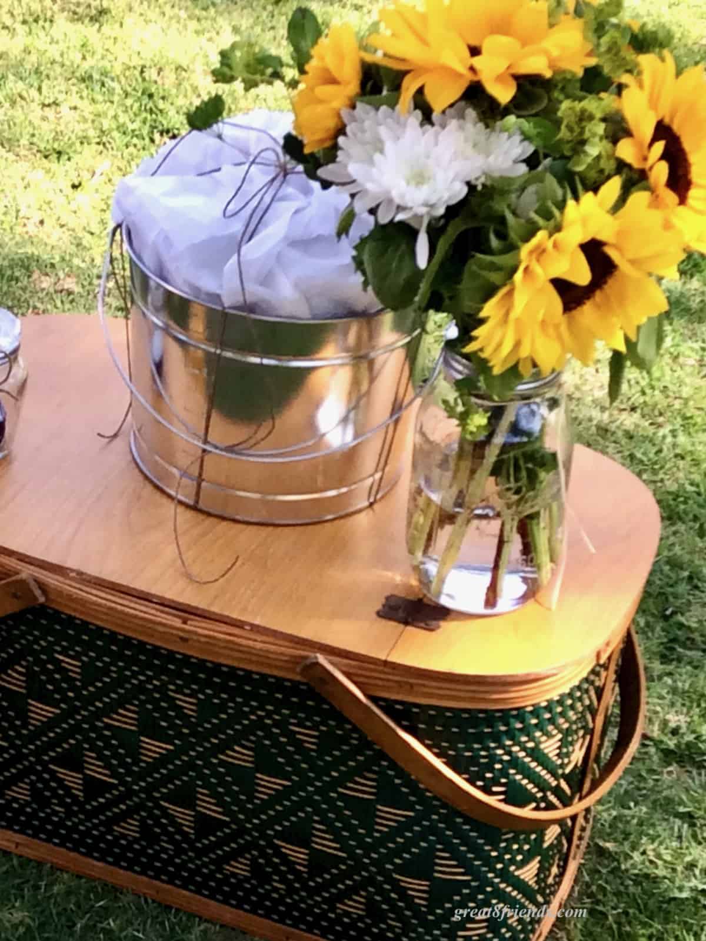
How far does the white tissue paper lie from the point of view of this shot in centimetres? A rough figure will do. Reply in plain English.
Somewhere near 109 cm.
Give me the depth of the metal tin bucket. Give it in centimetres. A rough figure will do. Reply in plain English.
Somewhere near 113 cm.
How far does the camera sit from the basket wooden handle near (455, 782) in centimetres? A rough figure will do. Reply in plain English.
It's 111 cm away.
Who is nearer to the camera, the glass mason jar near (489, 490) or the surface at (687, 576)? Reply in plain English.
The glass mason jar near (489, 490) is in front.
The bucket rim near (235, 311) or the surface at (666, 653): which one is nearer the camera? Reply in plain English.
The bucket rim near (235, 311), it seems.
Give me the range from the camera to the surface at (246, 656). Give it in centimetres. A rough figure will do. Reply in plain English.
Approximately 111 cm.
